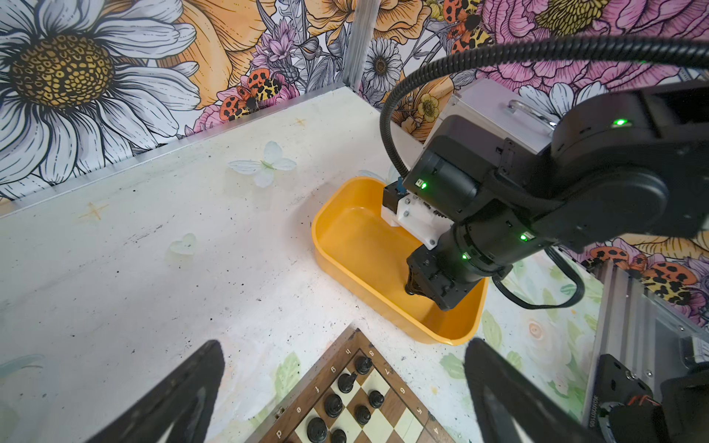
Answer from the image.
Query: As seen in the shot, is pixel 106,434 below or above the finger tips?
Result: Pixel 106,434 appears below the finger tips in the shot.
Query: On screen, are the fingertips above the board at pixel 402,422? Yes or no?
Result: Yes.
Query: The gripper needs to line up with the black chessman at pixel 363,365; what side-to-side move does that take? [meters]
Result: About 0.023m to the right, I think.
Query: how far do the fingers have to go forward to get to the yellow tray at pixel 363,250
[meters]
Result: That'd be 0.275m.
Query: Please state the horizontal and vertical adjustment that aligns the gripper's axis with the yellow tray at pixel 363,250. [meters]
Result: The sideways and vertical offset from the gripper's axis to the yellow tray at pixel 363,250 is 0.032m to the right and 0.144m down.
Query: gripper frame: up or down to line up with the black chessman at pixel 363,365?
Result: For pointing at the black chessman at pixel 363,365, the required vertical shift in gripper coordinates is down.
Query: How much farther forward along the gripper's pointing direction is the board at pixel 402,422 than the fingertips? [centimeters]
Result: The board at pixel 402,422 is 9.0cm ahead.
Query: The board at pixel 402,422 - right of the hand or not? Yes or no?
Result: yes
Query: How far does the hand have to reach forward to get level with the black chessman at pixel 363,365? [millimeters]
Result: Still 125mm.
